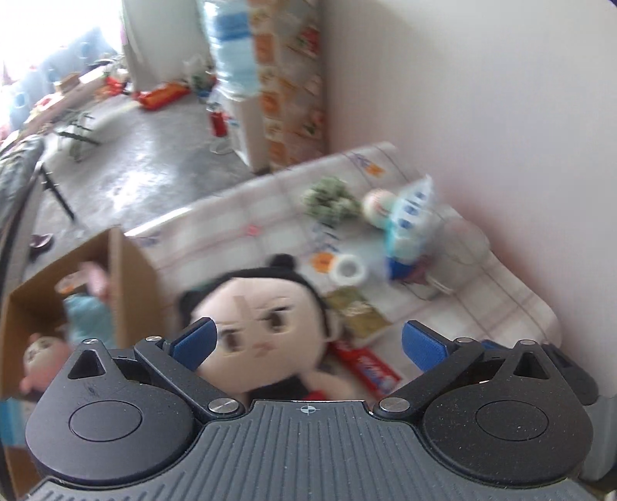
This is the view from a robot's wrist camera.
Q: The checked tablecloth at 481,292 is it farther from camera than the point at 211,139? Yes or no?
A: no
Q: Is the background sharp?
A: No, the background looks somewhat blurry.
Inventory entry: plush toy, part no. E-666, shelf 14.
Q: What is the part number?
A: It is E-666.
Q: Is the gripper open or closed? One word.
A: Open
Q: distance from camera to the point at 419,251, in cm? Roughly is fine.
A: 33 cm
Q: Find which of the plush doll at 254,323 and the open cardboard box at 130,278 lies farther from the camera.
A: the open cardboard box
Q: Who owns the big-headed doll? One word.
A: Unknown
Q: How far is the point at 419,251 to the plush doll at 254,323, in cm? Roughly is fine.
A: 21 cm
